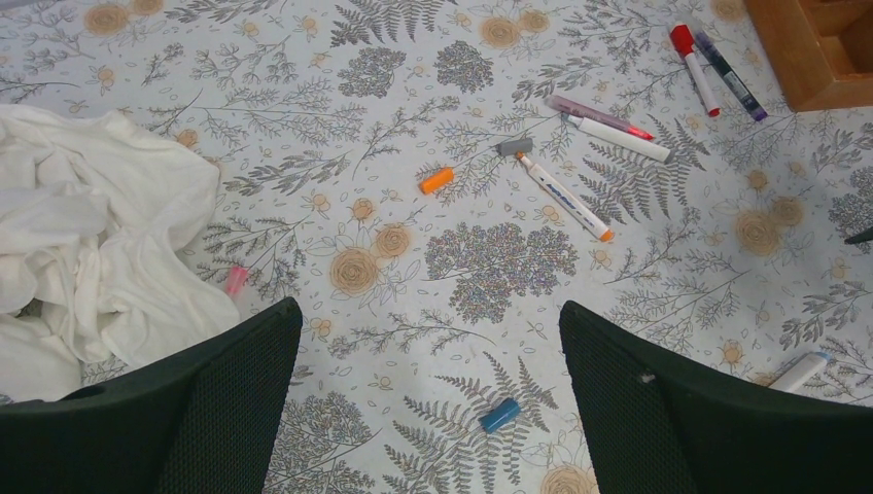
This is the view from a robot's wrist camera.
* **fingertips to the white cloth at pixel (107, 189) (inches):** 14
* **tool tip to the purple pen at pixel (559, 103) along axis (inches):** 12
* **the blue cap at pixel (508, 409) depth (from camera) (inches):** 13
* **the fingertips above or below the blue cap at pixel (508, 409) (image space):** above
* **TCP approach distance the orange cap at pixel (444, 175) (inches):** 9
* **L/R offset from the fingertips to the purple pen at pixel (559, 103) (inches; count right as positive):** +5
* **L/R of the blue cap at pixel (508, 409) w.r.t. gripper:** right
